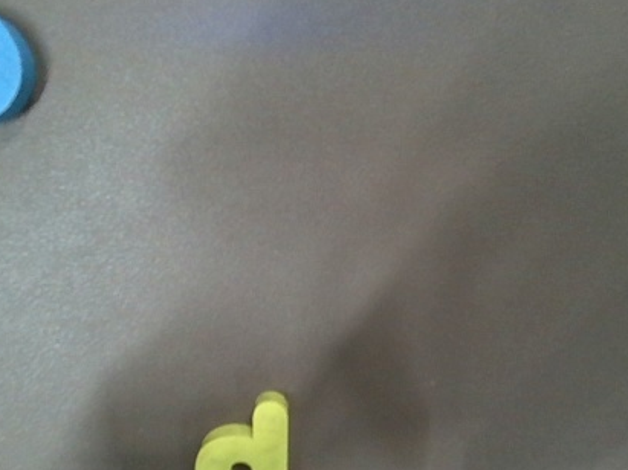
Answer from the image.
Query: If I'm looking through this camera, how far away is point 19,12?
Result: 137 millimeters
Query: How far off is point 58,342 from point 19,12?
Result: 76 millimeters
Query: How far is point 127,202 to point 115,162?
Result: 9 millimeters
